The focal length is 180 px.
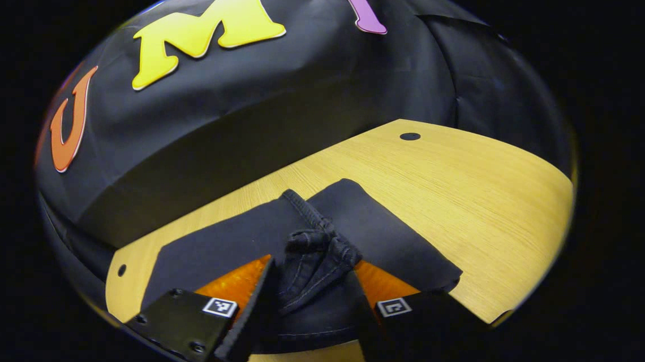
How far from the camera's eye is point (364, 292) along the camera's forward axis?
3.36 inches

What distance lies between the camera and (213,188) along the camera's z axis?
36.1cm

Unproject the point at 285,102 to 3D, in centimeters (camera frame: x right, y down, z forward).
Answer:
(-7.7, -19.2, 35.0)

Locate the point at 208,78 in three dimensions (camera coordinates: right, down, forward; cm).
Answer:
(-21.3, -22.6, 24.0)

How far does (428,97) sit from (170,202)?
0.893m

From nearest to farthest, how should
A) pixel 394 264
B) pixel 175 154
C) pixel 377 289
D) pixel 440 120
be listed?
pixel 377 289
pixel 394 264
pixel 175 154
pixel 440 120

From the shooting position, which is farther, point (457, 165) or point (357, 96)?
point (357, 96)

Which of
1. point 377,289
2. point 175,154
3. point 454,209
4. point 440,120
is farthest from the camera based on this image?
point 440,120

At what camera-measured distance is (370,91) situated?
45.5 centimetres

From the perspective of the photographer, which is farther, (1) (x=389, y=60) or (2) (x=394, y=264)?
(1) (x=389, y=60)

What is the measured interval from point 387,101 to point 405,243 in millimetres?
513

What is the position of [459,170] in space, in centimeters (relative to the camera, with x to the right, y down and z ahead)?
(25.8, -2.5, 26.9)

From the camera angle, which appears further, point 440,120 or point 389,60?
point 440,120

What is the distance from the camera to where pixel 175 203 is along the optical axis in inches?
12.55

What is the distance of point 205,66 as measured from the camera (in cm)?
22.4

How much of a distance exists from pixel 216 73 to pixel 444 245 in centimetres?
47.9

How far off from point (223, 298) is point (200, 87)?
1.217ft

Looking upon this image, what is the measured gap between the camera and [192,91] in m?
0.235

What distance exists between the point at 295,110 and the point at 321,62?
0.156 m

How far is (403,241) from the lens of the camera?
0.172 meters

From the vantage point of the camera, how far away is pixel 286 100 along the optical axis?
0.349 m

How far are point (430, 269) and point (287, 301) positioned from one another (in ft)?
0.450

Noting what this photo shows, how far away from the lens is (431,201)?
0.233 meters
